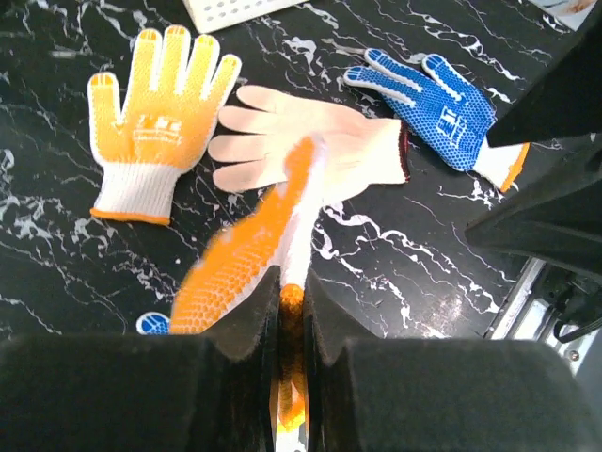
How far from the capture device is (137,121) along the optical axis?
38.7 centimetres

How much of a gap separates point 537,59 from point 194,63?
0.423 meters

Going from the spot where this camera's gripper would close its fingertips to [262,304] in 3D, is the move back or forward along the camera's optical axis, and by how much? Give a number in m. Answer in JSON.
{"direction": "back", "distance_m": 0.048}

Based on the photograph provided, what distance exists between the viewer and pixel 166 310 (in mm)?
353

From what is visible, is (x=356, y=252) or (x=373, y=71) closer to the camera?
(x=356, y=252)

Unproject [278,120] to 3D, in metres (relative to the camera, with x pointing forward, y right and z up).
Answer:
(0.404, -0.016, 0.120)

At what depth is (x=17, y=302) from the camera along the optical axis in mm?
344

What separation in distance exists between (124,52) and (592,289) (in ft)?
1.859

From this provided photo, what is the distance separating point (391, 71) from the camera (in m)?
0.422

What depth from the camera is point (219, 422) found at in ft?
0.138

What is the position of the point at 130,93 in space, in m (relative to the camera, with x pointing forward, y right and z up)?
(0.399, -0.178, 0.148)

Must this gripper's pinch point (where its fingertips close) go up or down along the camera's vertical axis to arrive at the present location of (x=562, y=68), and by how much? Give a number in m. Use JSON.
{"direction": "up", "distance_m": 0.097}

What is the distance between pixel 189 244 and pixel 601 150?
32.6cm

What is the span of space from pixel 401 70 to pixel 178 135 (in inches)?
10.37

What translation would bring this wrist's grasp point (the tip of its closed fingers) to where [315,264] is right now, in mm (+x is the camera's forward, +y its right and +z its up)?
(225, 23, -16)

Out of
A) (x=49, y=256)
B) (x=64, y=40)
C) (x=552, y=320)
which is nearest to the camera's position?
(x=49, y=256)

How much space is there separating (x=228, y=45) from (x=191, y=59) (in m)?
0.047

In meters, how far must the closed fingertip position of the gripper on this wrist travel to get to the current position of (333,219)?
0.244

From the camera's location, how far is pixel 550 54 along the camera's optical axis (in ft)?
1.520

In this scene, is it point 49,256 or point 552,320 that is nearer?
point 49,256

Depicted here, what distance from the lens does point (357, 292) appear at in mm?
372

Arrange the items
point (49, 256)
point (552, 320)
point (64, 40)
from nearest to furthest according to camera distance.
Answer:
point (49, 256) → point (552, 320) → point (64, 40)

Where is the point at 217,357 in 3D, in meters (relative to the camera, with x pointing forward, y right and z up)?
(0.040, -0.008, -0.014)

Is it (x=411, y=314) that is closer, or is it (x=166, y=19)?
(x=411, y=314)

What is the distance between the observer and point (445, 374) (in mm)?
32

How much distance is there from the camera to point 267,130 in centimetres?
39.9

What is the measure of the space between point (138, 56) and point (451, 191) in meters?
0.381
